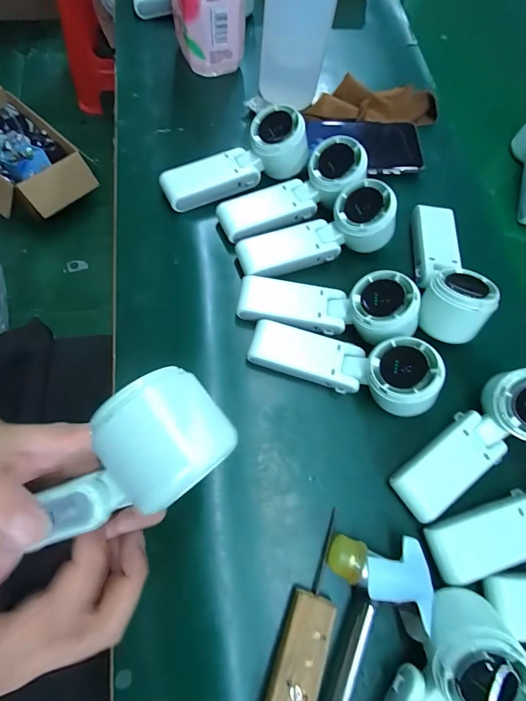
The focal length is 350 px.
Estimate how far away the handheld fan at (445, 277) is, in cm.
35.3
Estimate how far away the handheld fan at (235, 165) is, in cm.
37.5
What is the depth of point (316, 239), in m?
0.320
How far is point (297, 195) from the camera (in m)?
0.336
